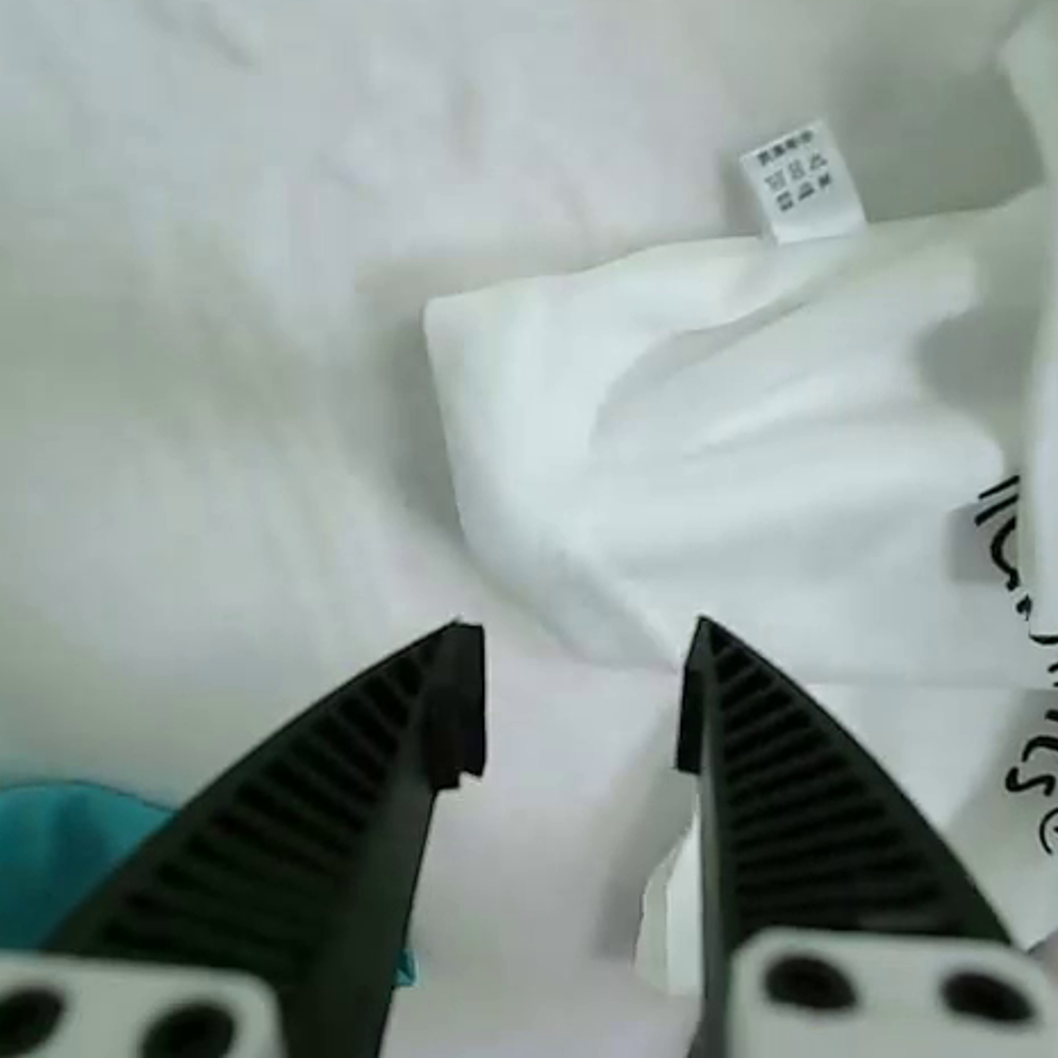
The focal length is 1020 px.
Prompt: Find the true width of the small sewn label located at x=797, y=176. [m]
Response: 0.014 m

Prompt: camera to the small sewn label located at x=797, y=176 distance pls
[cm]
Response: 15.6 cm

